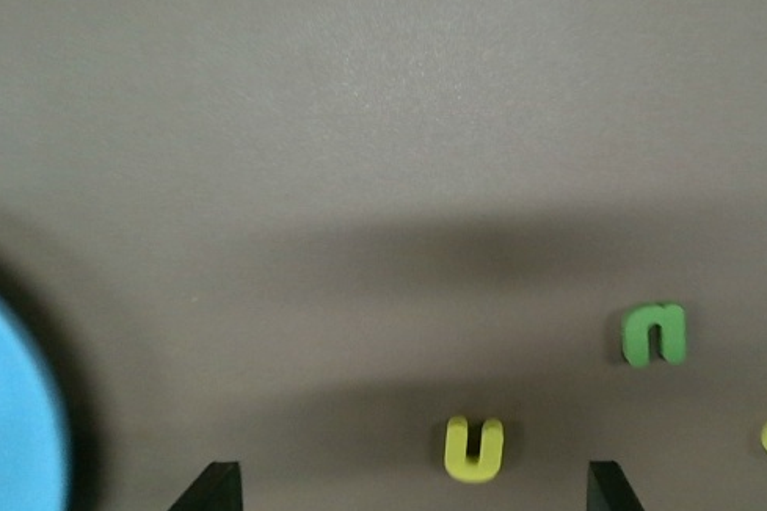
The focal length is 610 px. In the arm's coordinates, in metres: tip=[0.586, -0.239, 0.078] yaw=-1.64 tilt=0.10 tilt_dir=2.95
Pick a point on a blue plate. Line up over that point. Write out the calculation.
Blue plate: pixel (7, 428)
Where the gripper would land: (430, 361)
Gap right in the image ≈ -0.172 m
Gap up in the image ≈ -0.021 m
Image right, in the arm's axes = (cos(yaw), sin(yaw)) = (cos(-1.64), sin(-1.64)) = (-0.069, -0.998)
Image up, in the arm's axes = (-sin(yaw), cos(yaw)) = (0.998, -0.069)
Move = gap right × image right + gap up × image up = -0.172 × (-0.069, -0.998) + (-0.021) × (0.998, -0.069) = (-0.009, 0.173) m
New position = tip + move = (0.586, -0.239) + (-0.009, 0.173) = (0.577, -0.066) m
Distance to move = √((-0.009)² + 0.173²) = 0.173 m
Lined up before the move (within 0.02 m)? 0.173 ≥ 0.02, so no
